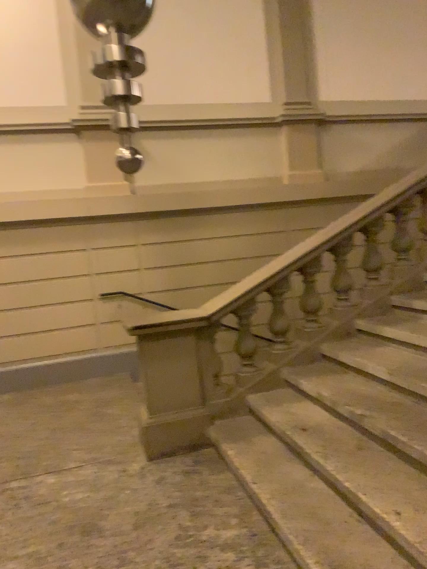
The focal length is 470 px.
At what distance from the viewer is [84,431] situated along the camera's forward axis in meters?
3.90

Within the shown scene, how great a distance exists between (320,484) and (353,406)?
535 millimetres

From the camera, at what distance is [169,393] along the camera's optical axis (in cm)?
340

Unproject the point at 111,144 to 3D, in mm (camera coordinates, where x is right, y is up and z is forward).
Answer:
(-686, 906, 3199)

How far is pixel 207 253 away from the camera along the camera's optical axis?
12.2ft

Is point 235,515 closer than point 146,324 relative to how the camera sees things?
Yes

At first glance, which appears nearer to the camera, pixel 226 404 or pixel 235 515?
pixel 235 515

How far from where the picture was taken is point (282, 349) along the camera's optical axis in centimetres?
371

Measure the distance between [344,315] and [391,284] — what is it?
0.49m

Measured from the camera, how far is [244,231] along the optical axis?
3.72 m

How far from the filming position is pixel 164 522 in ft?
8.27

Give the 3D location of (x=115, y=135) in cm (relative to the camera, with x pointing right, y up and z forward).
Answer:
(-66, 98, 323)

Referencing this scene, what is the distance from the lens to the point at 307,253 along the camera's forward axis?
3.72m

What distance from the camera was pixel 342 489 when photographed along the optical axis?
219 cm

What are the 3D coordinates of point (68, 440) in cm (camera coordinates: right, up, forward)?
(-114, -128, 374)

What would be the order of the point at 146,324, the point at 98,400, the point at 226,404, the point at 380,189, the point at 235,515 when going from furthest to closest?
1. the point at 98,400
2. the point at 380,189
3. the point at 226,404
4. the point at 146,324
5. the point at 235,515

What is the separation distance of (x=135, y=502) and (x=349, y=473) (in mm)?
1248

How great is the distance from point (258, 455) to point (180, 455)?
67cm

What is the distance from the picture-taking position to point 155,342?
3.34 m

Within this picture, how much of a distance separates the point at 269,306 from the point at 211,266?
55cm

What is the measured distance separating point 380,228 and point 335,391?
160 centimetres

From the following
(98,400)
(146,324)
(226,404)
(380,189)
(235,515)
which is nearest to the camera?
(235,515)

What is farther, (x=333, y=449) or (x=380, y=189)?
(x=380, y=189)
